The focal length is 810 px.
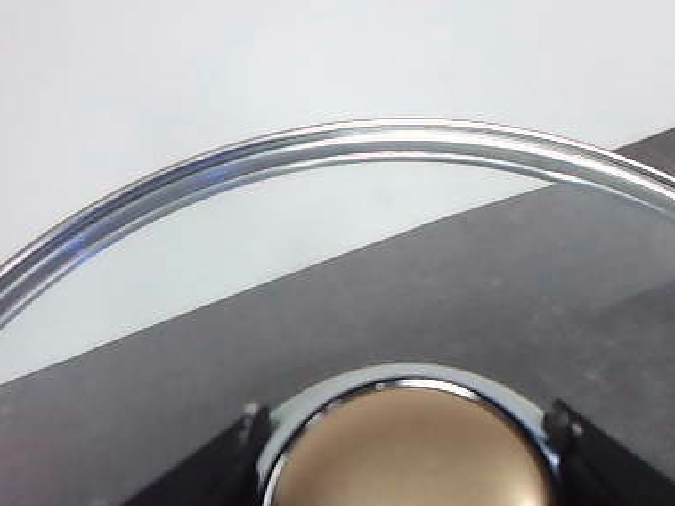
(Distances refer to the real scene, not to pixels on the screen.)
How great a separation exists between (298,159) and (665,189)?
0.079 meters

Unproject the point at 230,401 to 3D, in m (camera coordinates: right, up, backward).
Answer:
(-0.094, -0.131, -0.722)

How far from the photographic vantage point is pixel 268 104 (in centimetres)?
74.2

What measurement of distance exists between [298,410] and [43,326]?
0.731 metres

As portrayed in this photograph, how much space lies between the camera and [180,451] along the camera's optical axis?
27.10 inches

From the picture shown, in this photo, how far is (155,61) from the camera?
69.4 cm

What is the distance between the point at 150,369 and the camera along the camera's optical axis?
0.778m

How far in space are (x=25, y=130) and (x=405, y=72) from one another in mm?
335

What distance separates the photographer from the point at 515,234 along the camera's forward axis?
825 mm

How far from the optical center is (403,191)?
2.767 ft

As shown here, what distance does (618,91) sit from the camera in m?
0.859

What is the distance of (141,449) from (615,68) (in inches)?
23.69

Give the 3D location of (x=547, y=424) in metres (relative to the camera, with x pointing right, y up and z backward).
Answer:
(0.032, -0.026, -0.120)

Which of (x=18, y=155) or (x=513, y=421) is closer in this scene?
(x=513, y=421)

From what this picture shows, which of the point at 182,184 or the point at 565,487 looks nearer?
the point at 565,487

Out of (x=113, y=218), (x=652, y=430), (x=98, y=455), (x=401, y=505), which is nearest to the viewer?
(x=401, y=505)

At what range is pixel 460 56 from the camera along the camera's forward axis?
77.7 cm
